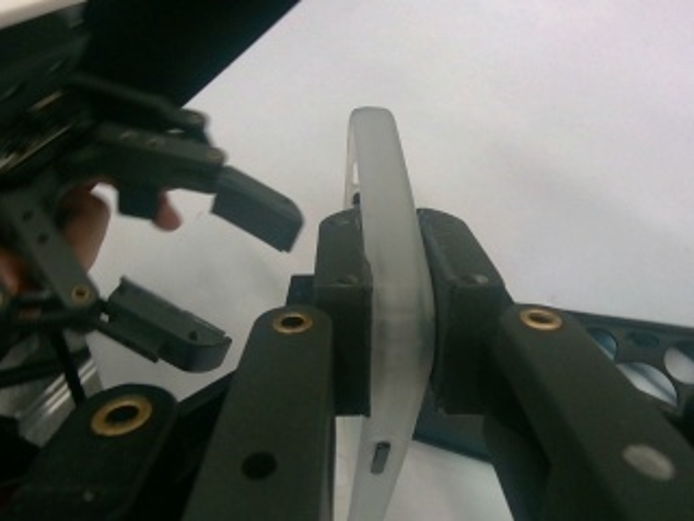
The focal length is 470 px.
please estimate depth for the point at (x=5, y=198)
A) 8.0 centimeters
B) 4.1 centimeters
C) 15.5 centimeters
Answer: C) 15.5 centimeters
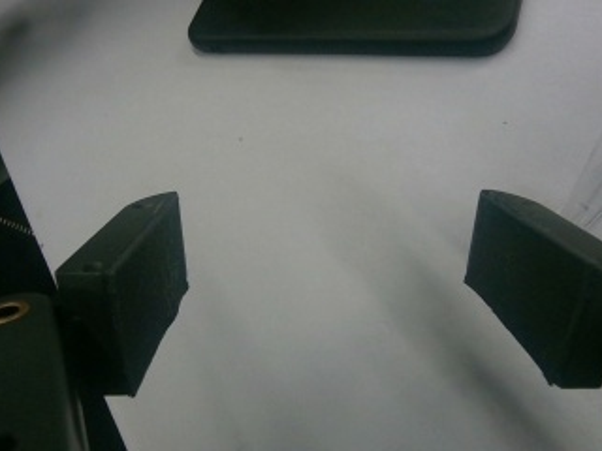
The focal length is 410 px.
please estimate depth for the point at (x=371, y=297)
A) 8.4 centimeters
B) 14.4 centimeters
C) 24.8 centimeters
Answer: B) 14.4 centimeters
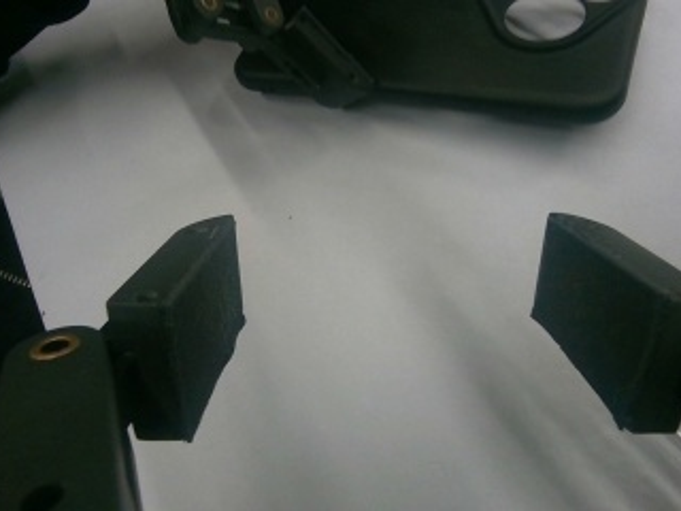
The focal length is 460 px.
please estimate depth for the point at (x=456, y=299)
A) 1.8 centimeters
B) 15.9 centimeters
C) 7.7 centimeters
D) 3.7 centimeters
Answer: B) 15.9 centimeters
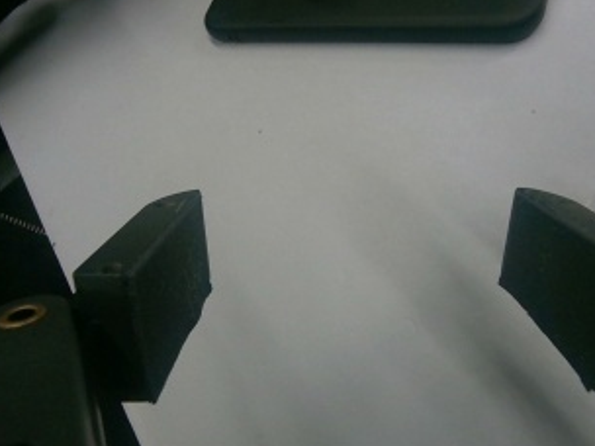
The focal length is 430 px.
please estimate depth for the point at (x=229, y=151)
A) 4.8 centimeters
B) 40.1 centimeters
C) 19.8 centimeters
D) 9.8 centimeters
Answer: C) 19.8 centimeters
